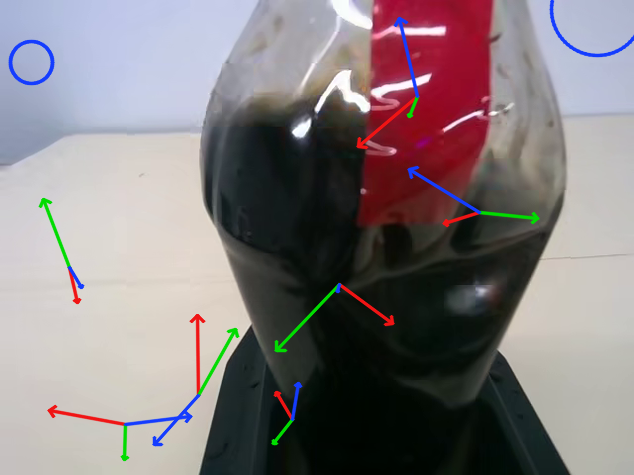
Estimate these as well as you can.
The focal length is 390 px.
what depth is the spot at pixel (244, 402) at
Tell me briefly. Somewhere near 6.1 cm.
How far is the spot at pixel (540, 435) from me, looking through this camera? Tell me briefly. Around 6.0 cm.
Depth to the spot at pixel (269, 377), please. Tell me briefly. Maybe 6.5 cm.
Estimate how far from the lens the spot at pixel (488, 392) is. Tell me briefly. Looks like 6.7 cm.
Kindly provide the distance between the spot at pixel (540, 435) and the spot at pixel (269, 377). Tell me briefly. Looks like 4.4 cm.
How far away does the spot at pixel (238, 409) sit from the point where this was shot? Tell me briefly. Around 6.1 cm.
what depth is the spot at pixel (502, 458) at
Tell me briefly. I'd say 5.9 cm.
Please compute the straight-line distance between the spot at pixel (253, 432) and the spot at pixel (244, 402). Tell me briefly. They're about 0.6 cm apart.
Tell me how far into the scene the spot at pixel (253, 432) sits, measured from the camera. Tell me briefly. 5.6 cm or so.
